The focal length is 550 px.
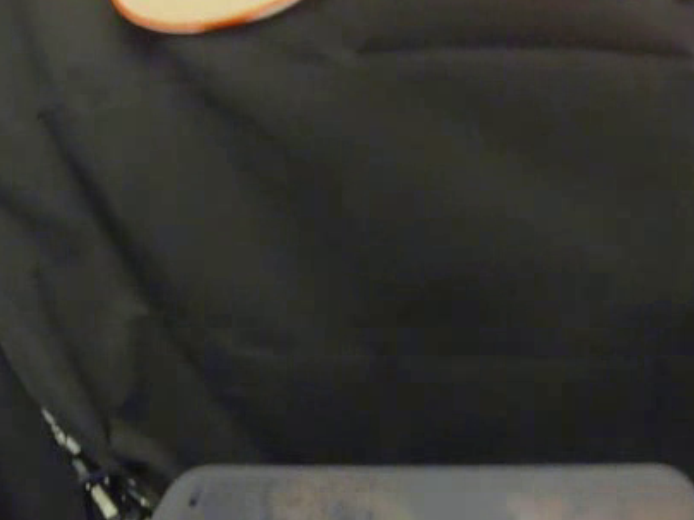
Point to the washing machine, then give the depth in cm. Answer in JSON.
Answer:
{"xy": [428, 510], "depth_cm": 31.6}

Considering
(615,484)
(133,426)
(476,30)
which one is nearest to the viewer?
(615,484)

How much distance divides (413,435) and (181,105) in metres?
0.542

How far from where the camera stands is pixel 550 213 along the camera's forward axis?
534 millimetres

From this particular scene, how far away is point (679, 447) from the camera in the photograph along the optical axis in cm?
60.3

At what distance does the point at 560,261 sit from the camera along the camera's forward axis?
0.549 m

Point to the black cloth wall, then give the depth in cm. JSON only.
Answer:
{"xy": [377, 239], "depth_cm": 58.6}

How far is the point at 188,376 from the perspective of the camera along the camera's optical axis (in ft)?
2.409

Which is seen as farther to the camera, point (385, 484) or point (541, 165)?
point (541, 165)

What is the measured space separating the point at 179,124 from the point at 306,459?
54.1 centimetres

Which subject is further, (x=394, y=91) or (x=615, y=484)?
(x=394, y=91)

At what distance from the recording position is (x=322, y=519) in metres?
0.319

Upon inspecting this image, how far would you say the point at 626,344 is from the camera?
0.566 metres

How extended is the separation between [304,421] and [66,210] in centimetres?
45.5

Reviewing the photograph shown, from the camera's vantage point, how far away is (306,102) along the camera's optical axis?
53.6 centimetres

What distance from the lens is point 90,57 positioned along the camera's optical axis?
0.544 m

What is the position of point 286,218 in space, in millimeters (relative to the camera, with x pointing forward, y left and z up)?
(600, 66, 53)

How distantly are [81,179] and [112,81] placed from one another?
15.3 cm

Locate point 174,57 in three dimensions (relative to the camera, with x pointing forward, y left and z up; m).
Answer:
(0.537, 0.182, 0.256)
